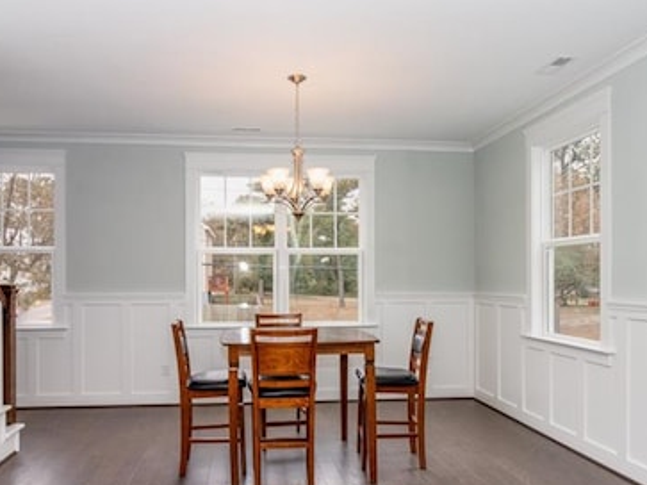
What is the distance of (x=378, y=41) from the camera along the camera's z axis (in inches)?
139

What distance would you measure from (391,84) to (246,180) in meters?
2.01

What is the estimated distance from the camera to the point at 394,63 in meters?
3.87

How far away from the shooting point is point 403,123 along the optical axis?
17.7 feet

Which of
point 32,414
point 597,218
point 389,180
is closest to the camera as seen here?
point 597,218

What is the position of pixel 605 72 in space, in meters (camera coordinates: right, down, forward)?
(1.74, -1.05, 3.98)

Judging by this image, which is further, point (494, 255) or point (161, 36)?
point (494, 255)

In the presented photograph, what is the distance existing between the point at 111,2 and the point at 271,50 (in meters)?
0.96

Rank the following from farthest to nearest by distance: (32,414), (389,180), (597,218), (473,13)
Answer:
(389,180) → (32,414) → (597,218) → (473,13)

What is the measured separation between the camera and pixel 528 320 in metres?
4.94

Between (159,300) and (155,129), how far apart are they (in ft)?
5.08

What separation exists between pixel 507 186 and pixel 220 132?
2.58m

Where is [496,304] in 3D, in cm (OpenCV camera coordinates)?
(155, 56, 554)

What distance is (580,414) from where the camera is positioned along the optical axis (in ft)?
13.5

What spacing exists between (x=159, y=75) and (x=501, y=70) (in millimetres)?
2215

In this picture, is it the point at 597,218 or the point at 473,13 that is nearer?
the point at 473,13

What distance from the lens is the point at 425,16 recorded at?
3.21 metres

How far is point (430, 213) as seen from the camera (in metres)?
6.06

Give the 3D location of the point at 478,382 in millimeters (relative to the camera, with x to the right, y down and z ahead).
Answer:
(1495, 1364, 5893)

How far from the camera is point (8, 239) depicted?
17.7 feet

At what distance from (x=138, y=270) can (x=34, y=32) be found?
2.66 metres

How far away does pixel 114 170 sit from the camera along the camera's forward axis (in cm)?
557

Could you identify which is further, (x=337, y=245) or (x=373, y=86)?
(x=337, y=245)
